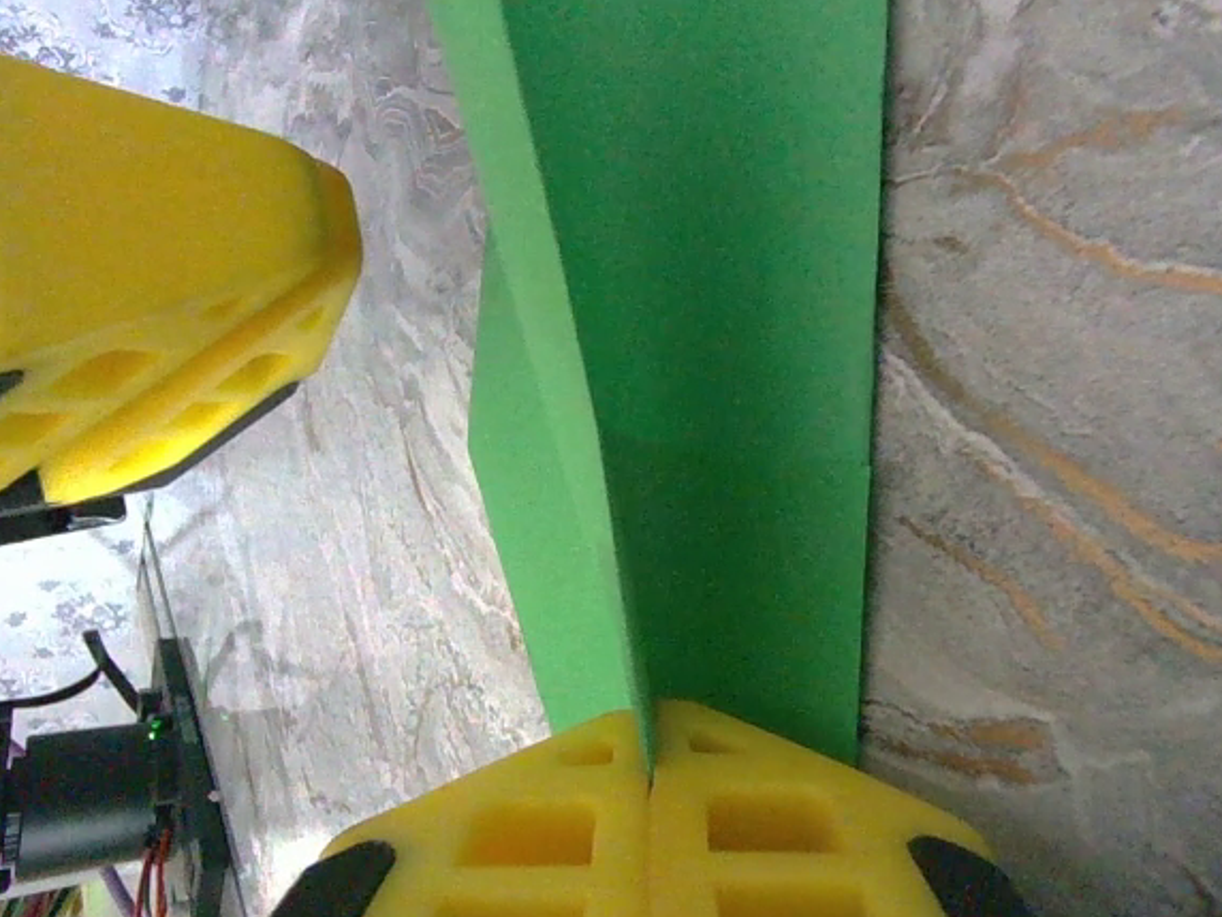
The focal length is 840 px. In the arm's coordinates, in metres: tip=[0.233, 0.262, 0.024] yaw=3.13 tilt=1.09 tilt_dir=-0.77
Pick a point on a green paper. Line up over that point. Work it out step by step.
Green paper: at (669, 80)
Going straight down, the gripper lands at: (730, 738)
Error right in the image ~ 0.012 m, ignoring height (the point only appears left of the landing spot because of the viewpoint)
Error up in the image ~ 0.075 m
Image right, in the arm's axes = (cos(yaw), sin(yaw)) = (cos(3.13), sin(3.13)) = (-1.000, 0.012)
Image up, in the arm's axes = (-sin(yaw), cos(yaw)) = (-0.012, -1.000)
Move = error right * image right + error up * image up = 0.012 * (-1.000, 0.012) + 0.075 * (-0.012, -1.000) = (-0.013, -0.075) m
Goal = tip + move = (0.233, 0.262) + (-0.013, -0.075) = (0.220, 0.187) m
Length of the move = sqrt((-0.013)**2 + (-0.075)**2) = 0.076 m
Lined up before the move (within 0.02 m)? 0.076 >= 0.02, so no
